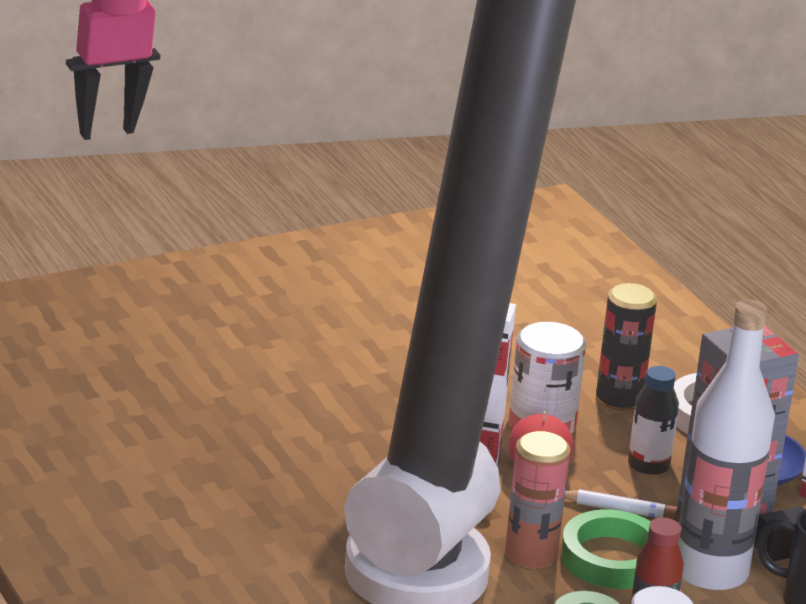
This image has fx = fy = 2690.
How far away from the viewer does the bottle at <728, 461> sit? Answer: 2.59 m
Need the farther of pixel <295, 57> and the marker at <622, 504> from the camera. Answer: pixel <295, 57>
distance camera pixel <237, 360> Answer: 2.98 m
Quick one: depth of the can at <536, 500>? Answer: 2.63 m
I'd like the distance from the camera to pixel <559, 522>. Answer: 2.65 m
